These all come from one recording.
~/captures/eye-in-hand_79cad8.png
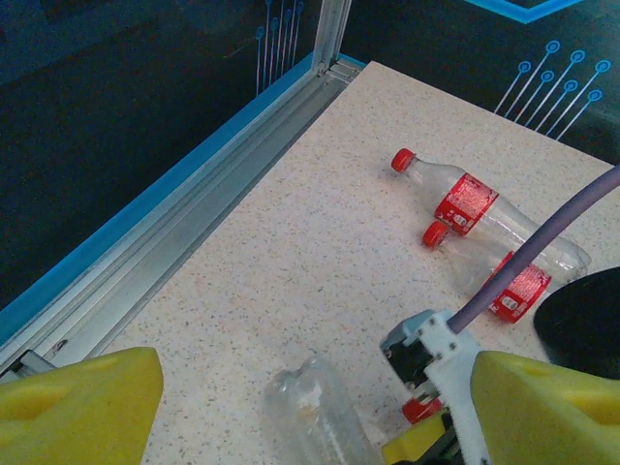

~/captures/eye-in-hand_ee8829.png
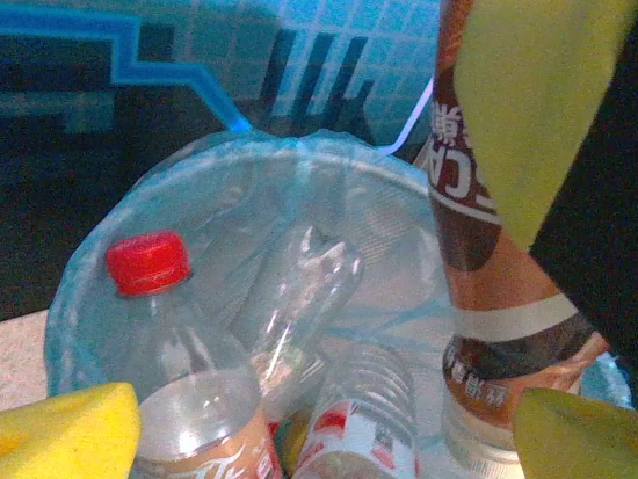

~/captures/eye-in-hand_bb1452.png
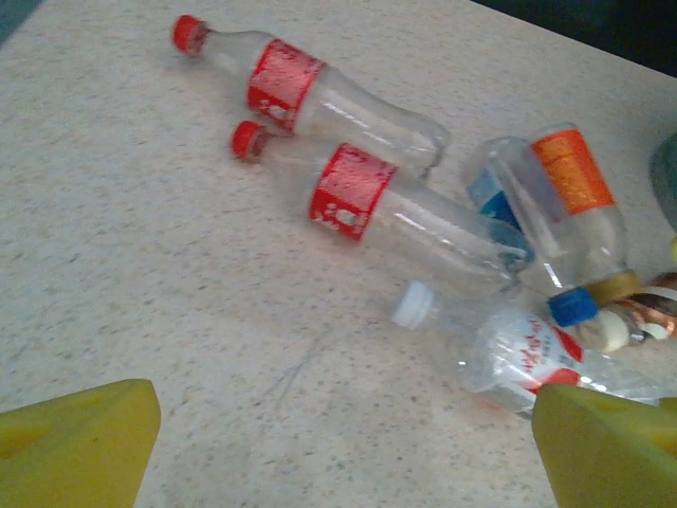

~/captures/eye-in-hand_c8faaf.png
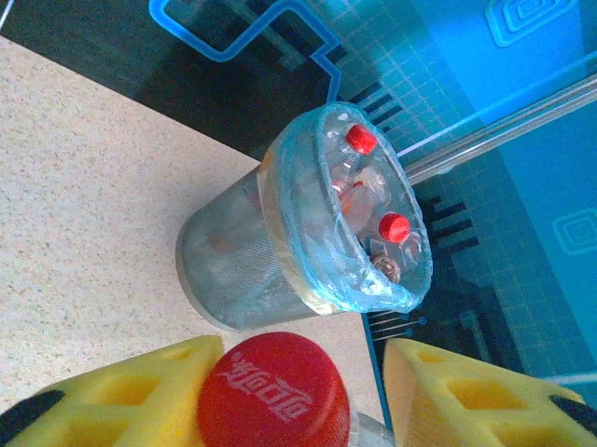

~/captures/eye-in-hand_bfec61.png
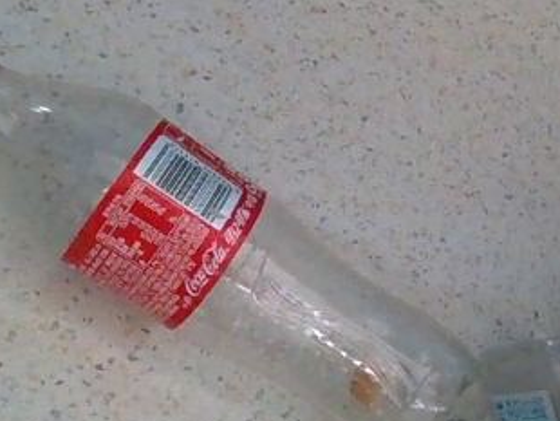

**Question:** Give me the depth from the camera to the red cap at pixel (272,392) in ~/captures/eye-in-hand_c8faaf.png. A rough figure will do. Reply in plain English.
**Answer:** Estimated at 0.07 m.

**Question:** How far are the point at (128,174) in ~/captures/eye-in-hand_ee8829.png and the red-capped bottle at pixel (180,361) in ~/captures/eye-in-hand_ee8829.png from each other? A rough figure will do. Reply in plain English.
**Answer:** Estimated: 0.26 m.

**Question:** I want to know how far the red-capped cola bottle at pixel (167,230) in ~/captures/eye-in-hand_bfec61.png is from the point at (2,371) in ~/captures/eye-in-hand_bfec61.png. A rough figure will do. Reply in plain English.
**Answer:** About 0.08 m, straight-line.

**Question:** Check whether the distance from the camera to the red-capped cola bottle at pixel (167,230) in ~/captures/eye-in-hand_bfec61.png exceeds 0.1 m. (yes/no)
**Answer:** Yes.

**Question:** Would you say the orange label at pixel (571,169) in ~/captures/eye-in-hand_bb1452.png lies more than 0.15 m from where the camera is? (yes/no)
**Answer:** Yes.

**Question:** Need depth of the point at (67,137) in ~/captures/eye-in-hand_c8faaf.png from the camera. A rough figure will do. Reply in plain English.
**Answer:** About 0.47 m.

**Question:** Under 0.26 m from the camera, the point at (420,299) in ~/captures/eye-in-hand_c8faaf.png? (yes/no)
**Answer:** No.

